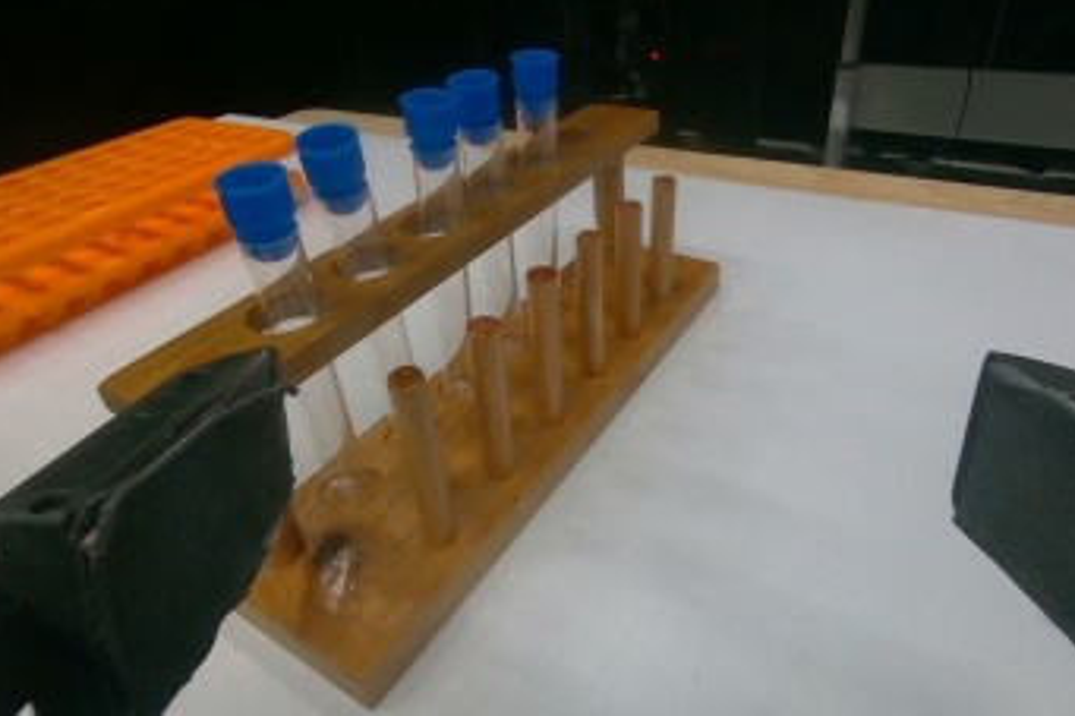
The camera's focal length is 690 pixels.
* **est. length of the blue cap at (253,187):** 2.3 centimeters
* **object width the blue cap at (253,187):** 1.5 centimeters
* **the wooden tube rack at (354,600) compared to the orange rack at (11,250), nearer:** the wooden tube rack
